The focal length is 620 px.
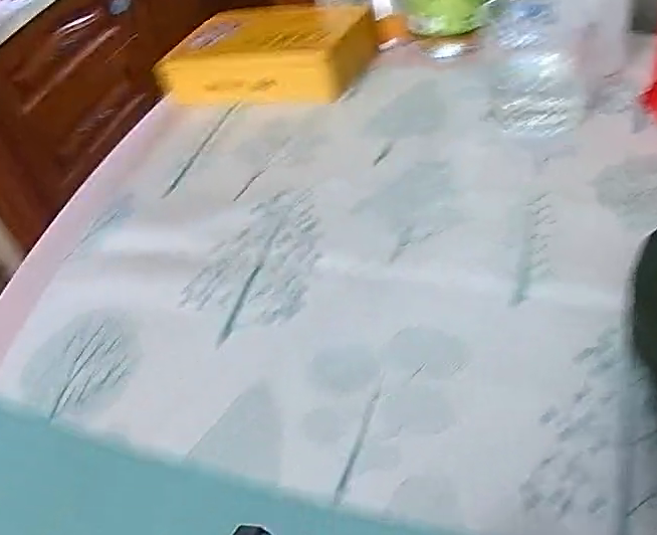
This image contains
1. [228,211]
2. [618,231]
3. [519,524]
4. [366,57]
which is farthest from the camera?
[366,57]

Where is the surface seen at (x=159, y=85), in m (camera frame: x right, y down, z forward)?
(-0.486, -0.500, 1.620)

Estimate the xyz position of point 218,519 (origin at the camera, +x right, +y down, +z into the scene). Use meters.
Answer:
(-0.058, 0.116, 0.278)

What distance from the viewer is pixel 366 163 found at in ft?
1.439

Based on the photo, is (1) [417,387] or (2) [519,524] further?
(1) [417,387]

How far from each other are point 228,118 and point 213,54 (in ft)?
0.205

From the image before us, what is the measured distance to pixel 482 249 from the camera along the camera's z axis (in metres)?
0.355

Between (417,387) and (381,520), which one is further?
(417,387)

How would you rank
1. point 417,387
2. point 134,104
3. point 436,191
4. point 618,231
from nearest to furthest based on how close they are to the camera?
1. point 417,387
2. point 618,231
3. point 436,191
4. point 134,104

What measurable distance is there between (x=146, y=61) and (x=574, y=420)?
1.562 metres

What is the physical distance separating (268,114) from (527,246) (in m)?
0.272

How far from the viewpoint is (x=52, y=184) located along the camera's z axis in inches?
50.85

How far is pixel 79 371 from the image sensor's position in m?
0.370

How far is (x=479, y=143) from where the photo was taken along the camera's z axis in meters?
0.430

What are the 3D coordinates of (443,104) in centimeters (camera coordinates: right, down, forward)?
(8.6, -13.1, 47.7)

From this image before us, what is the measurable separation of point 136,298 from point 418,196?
0.648ft

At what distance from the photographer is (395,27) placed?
1.812 feet

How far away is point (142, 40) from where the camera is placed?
4.991ft

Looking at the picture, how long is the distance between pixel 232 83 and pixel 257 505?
381 millimetres

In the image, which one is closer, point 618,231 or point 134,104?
point 618,231

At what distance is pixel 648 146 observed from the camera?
0.394 m

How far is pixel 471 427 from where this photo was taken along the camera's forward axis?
0.278 m

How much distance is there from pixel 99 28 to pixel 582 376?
145.4 centimetres
